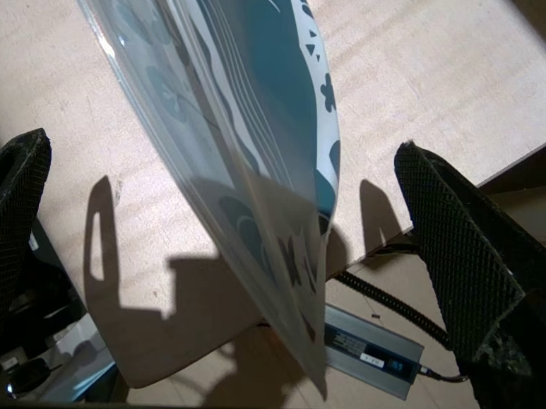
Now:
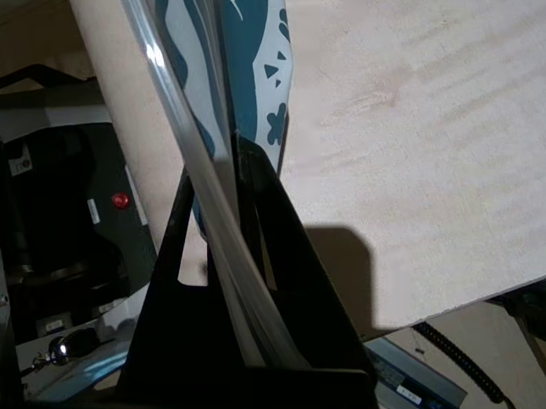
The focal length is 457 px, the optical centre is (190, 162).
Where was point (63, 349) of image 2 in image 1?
[9, 387]
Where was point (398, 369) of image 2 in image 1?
[358, 338]
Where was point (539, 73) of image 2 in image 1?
[397, 18]
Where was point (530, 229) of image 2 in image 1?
hidden
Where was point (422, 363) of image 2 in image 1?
[379, 327]
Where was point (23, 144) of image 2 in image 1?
out of view
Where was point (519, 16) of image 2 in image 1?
out of view
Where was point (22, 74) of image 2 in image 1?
out of view
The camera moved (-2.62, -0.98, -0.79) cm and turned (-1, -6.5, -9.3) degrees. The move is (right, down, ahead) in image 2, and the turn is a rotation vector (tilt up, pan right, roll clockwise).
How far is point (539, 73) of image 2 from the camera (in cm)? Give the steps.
In image 1: (397, 18)
Lens distortion: small
With the camera's turn undone = (397, 18) rotated by (1, 6.5, 9.3) degrees = (488, 42)
Shift in x = 488 - 539 = -51 px
Pixels from centre = 488 - 190 = 298 px
Depth = (focal length * move right - pixels from centre * move ahead) / shift = (457 * (-2.62) - 298 * (-0.79)) / (-51) = (-1197.34 - (-235.42)) / (-51) = -961.92 / (-51) = 18.9 cm
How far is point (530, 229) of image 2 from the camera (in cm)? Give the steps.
In image 1: hidden, so can't triangulate
Depth ~ 17.1 cm
